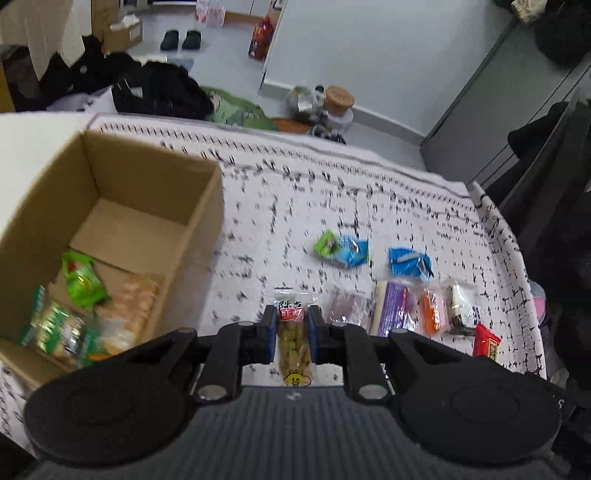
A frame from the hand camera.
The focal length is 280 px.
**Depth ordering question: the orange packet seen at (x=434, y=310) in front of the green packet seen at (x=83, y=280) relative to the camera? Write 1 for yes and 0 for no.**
0

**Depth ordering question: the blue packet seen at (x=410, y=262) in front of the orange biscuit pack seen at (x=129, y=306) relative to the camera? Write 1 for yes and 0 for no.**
0

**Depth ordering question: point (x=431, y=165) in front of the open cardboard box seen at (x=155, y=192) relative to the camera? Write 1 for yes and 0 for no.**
0

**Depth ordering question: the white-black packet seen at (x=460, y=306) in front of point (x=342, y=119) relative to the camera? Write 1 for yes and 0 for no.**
1

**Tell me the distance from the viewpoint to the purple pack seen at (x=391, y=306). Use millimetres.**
265 mm.

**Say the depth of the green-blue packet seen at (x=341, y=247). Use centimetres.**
28 cm.

